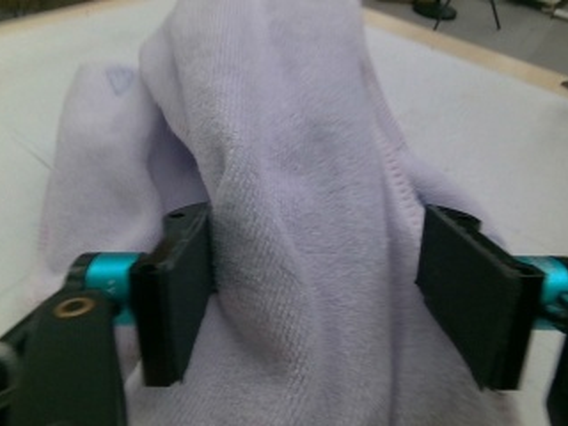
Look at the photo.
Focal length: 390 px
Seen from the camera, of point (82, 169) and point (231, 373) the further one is point (82, 169).
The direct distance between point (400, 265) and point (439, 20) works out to 103.2 in.
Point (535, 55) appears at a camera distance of 80.7 in.
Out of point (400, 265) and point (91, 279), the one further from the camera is point (400, 265).
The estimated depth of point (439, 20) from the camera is 89.9 in.
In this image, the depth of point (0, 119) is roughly 8.8 in.
